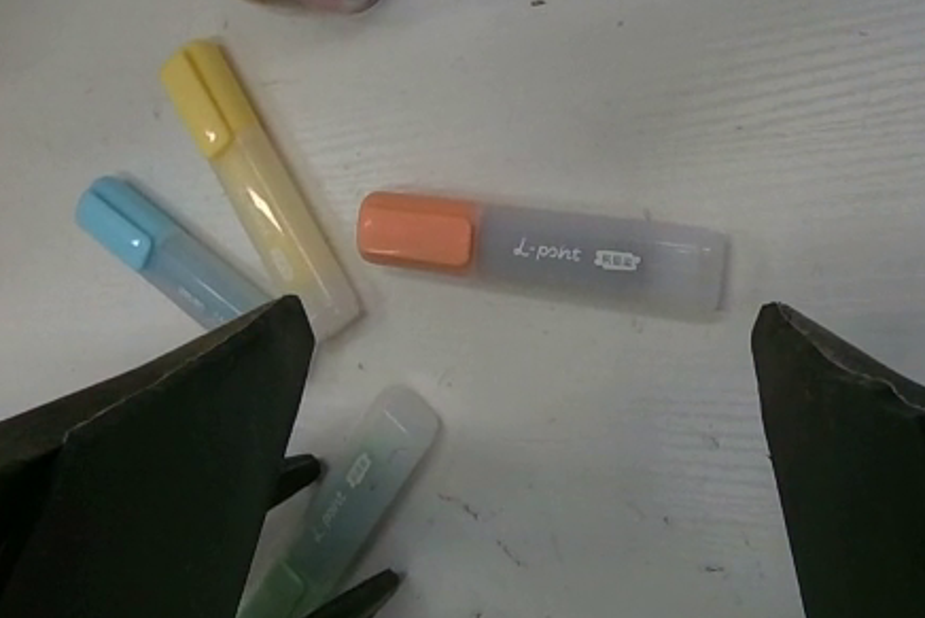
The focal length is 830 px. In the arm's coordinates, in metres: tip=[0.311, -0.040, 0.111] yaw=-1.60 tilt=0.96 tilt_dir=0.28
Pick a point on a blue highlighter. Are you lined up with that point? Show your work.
Blue highlighter: pixel (172, 253)
Where the gripper would land if it went straight down: (668, 293)
Error right in the picture ≈ -0.187 m
Error up in the picture ≈ 0.008 m
Picture right, in the arm's axes = (cos(yaw), sin(yaw)) = (cos(-1.60), sin(-1.60)) = (-0.029, -1.000)
Picture up, in the arm's axes = (-sin(yaw), cos(yaw)) = (1.000, -0.029)
Move = error right · picture right + error up · picture up = -0.187 · (-0.029, -1.000) + 0.008 · (1.000, -0.029) = (0.013, 0.187) m
Goal = tip + move = (0.311, -0.040) + (0.013, 0.187) = (0.324, 0.147) m
Length of the move = √(0.013² + 0.187²) = 0.187 m
Lined up (within 0.02 m)? 0.187 ≥ 0.02, so no
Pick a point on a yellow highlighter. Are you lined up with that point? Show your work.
Yellow highlighter: pixel (264, 196)
Where the gripper would land if it went straight down: (668, 293)
Error right in the picture ≈ -0.143 m
Error up in the picture ≈ 0.028 m
Picture right, in the arm's axes = (cos(yaw), sin(yaw)) = (cos(-1.60), sin(-1.60)) = (-0.029, -1.000)
Picture up, in the arm's axes = (-sin(yaw), cos(yaw)) = (1.000, -0.029)
Move = error right · picture right + error up · picture up = -0.143 · (-0.029, -1.000) + 0.028 · (1.000, -0.029) = (0.032, 0.142) m
Goal = tip + move = (0.311, -0.040) + (0.032, 0.142) = (0.343, 0.102) m
Length of the move = √(0.032² + 0.142²) = 0.146 m
Lined up (within 0.02 m)? 0.146 ≥ 0.02, so no
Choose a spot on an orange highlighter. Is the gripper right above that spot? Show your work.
Orange highlighter: pixel (544, 255)
Where the gripper would land if it went straight down: (668, 293)
Error right in the picture ≈ -0.036 m
Error up in the picture ≈ 0.009 m
Picture right, in the arm's axes = (cos(yaw), sin(yaw)) = (cos(-1.60), sin(-1.60)) = (-0.029, -1.000)
Picture up, in the arm's axes = (-sin(yaw), cos(yaw)) = (1.000, -0.029)
Move = error right · picture right + error up · picture up = -0.036 · (-0.029, -1.000) + 0.009 · (1.000, -0.029) = (0.010, 0.036) m
Goal = tip + move = (0.311, -0.040) + (0.010, 0.036) = (0.321, -0.004) m
Length of the move = √(0.010² + 0.036²) = 0.037 m
Lined up (within 0.02 m)? 0.037 ≥ 0.02, so no
